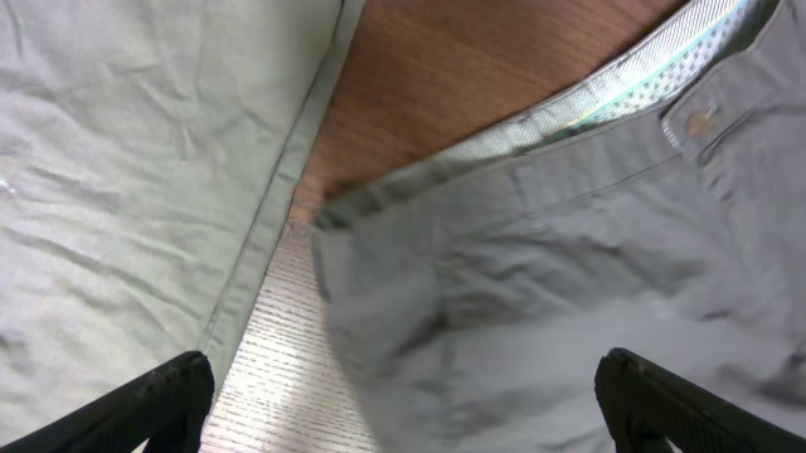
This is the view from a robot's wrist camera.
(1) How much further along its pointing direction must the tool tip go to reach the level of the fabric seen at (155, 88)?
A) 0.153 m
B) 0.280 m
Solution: A)
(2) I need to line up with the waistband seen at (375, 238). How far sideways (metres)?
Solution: Left: 0.019 m.
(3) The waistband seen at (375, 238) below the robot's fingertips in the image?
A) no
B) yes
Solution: A)
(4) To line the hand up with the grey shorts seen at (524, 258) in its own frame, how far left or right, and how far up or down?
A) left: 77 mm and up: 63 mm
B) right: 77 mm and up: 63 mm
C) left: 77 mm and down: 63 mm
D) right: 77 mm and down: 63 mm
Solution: D)
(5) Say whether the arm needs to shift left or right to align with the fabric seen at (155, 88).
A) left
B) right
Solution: A)
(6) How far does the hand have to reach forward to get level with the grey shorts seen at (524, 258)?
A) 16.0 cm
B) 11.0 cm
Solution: A)
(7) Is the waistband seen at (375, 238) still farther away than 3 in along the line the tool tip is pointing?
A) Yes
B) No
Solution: A)
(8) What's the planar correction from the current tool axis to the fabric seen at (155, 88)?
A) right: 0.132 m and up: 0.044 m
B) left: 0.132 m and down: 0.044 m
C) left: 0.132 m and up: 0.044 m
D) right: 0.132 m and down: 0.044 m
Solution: C)
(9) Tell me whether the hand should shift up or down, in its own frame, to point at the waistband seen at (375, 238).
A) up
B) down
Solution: B)
